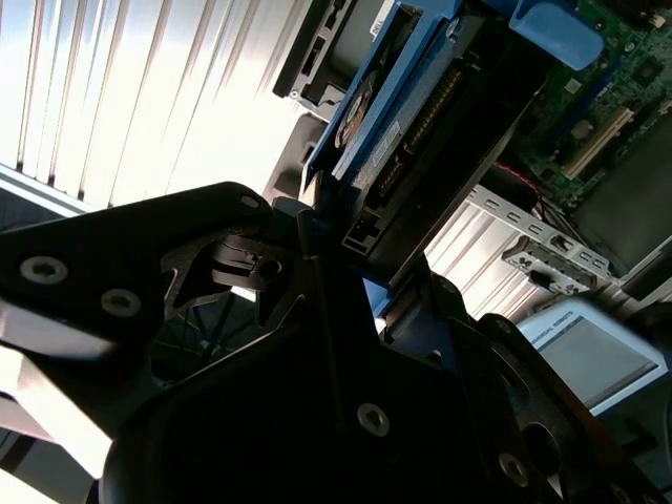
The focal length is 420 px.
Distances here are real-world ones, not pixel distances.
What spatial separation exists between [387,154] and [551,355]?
0.598 m

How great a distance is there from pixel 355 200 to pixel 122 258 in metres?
0.066

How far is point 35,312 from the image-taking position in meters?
0.061

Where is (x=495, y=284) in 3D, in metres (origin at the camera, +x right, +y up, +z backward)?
(0.224, -0.048, -0.577)

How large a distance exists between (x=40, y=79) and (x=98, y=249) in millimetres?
528

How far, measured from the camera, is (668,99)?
41.7cm

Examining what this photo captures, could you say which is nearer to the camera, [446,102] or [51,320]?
[51,320]

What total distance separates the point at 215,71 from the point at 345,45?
0.732 ft

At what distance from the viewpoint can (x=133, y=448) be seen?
0.179 feet

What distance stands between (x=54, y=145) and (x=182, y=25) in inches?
9.09

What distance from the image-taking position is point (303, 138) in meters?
0.477

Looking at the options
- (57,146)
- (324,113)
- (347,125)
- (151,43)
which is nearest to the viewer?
(347,125)

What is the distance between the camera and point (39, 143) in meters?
0.511

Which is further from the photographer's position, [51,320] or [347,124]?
[347,124]

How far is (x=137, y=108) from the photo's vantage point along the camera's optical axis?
480 millimetres

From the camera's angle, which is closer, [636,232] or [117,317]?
[117,317]

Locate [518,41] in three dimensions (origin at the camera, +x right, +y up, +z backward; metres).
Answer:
(0.041, 0.047, -0.092)

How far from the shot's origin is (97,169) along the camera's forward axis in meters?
0.525

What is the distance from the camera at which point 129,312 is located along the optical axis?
0.223ft

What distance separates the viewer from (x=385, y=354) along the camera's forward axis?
8.4cm

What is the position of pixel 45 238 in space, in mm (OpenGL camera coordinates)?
(-50, 2, -72)

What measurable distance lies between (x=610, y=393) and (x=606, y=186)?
364 mm

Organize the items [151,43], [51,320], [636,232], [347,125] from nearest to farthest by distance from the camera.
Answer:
1. [51,320]
2. [347,125]
3. [636,232]
4. [151,43]
